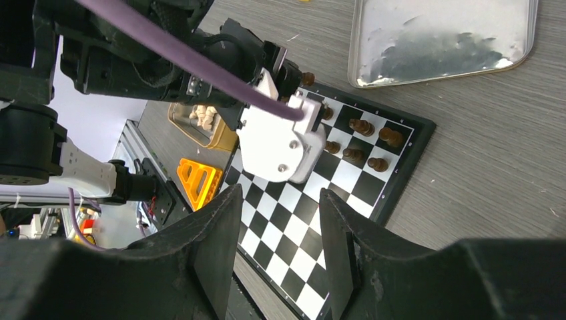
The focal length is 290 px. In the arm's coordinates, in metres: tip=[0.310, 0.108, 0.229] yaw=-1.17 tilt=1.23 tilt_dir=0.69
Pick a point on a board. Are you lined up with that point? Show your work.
Board: pixel (294, 227)
Spot straight below the gripper: (407, 213)
Error right in the picture ≈ -0.144 m
Error up in the picture ≈ -0.013 m
Picture right, in the arm's axes = (cos(yaw), sin(yaw)) = (cos(-1.17), sin(-1.17)) = (0.390, -0.921)
Picture up, in the arm's axes = (-sin(yaw), cos(yaw)) = (0.921, 0.390)
Move = error right × picture right + error up × picture up = -0.144 × (0.390, -0.921) + (-0.013) × (0.921, 0.390) = (-0.068, 0.128) m
Target = tip + move = (0.310, 0.108) + (-0.068, 0.128) = (0.242, 0.236) m
Distance to move = √((-0.068)² + 0.128²) = 0.145 m
Lined up (within 0.02 m)? 0.145 ≥ 0.02, so no
